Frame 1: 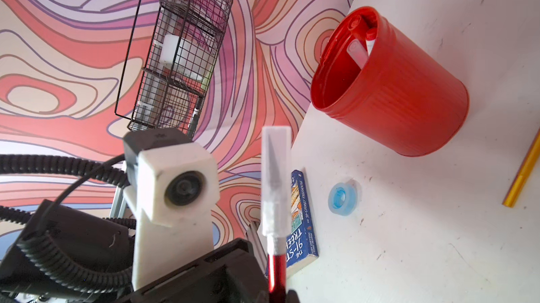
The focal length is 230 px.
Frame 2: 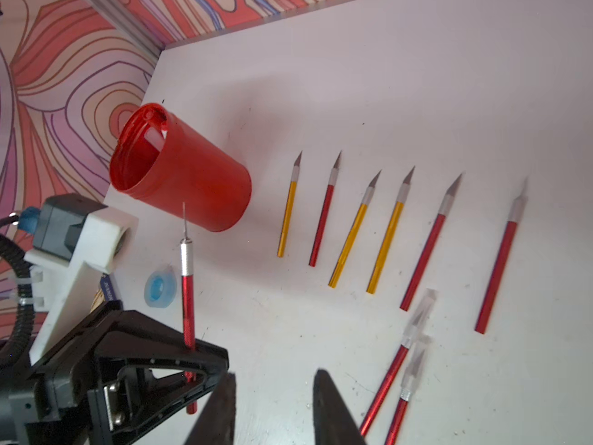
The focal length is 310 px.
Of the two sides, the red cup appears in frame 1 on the right.
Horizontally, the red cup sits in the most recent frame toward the left.
